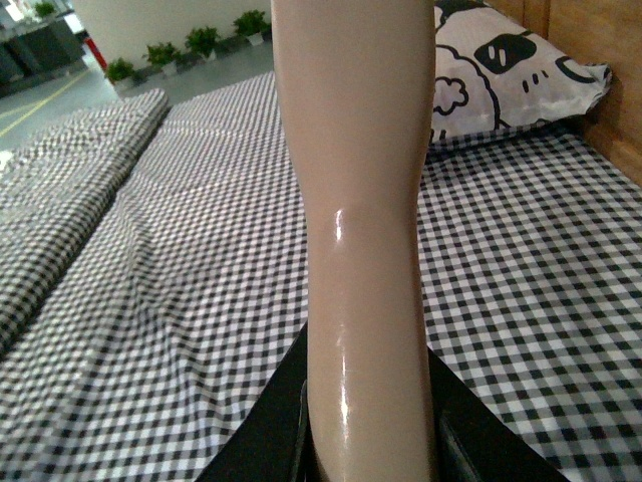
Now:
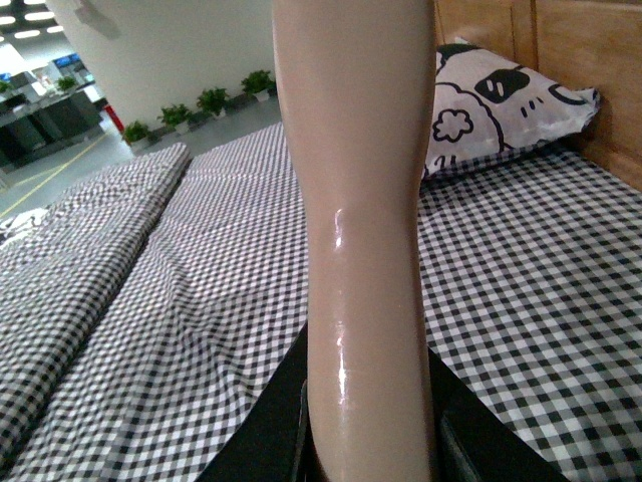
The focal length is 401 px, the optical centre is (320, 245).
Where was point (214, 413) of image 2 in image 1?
[162, 399]
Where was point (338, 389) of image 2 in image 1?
moved
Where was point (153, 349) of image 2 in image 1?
[108, 323]
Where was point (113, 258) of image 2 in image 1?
[74, 216]
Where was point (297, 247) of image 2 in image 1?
[269, 219]
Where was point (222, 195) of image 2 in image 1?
[197, 152]
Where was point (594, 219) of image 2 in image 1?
[586, 215]
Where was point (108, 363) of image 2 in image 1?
[61, 333]
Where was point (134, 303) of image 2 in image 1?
[94, 268]
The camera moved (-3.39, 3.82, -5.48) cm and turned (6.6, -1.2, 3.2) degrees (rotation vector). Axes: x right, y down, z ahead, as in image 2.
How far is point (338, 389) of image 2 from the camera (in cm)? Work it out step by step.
In image 1: it moved, so can't triangulate
Depth by eye ≈ 6.9 cm
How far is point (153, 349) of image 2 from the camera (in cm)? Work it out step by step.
In image 1: (108, 323)
Lens distortion: small
Without the rotation = (108, 323) rotated by (-6.6, 1.2, -3.2) degrees = (118, 383)
Shift in x = 118 − 153 = -35 px
Pixels from centre = 118 − 320 = -202 px
Depth = (focal length × move right − pixels from centre × move ahead) ÷ shift = (401 × (-3.39) − (-202) × (-5.48)) ÷ (-35) = (-1359.39 − 1106.96) ÷ (-35) = -2466.35 ÷ (-35) = 70.5 cm
